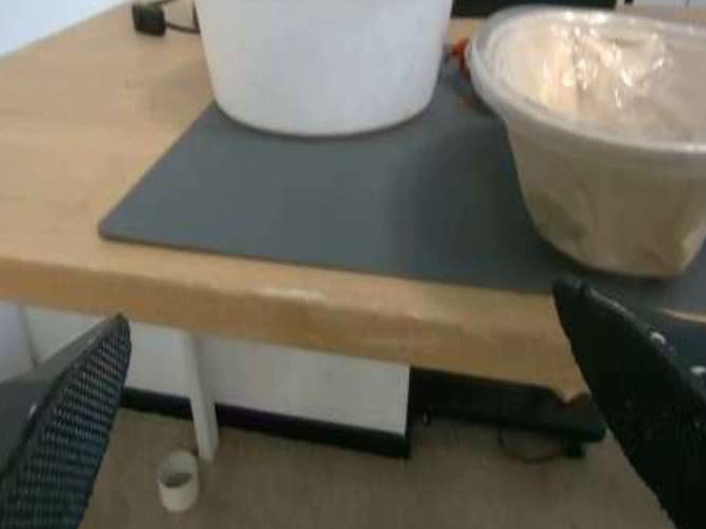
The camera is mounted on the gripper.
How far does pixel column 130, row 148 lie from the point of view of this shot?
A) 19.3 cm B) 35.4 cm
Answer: B
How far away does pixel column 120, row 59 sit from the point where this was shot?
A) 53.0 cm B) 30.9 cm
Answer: A
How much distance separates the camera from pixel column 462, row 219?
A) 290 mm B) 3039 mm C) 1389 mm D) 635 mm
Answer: A
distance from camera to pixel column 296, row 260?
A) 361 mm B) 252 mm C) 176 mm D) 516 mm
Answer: B
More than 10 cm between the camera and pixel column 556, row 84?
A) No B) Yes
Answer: B
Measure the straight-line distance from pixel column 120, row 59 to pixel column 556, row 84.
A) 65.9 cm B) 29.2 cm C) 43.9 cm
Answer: C
